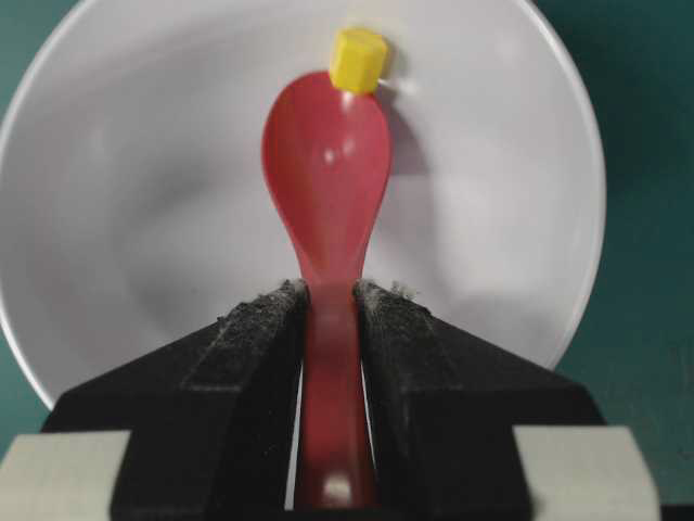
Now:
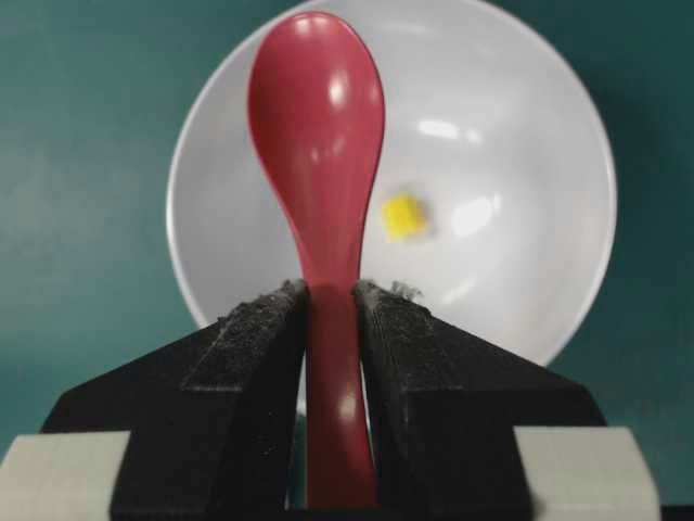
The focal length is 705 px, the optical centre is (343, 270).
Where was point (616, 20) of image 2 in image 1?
out of view
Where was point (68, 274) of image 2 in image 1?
out of view
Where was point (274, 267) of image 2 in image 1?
[175, 300]
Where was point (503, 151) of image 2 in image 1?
[456, 145]
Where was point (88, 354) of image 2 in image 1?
out of view
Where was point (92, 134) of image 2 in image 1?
out of view
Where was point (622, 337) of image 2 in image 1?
[608, 367]
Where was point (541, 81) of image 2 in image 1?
[500, 57]
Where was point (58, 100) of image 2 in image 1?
out of view
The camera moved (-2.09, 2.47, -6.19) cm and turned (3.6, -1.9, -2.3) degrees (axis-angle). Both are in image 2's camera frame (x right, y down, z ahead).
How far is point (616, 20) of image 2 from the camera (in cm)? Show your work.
In image 1: out of view, so can't triangulate
Estimated depth ≈ 31.8 cm
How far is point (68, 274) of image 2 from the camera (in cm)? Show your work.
In image 1: out of view, so can't triangulate
Estimated depth ≈ 35.1 cm
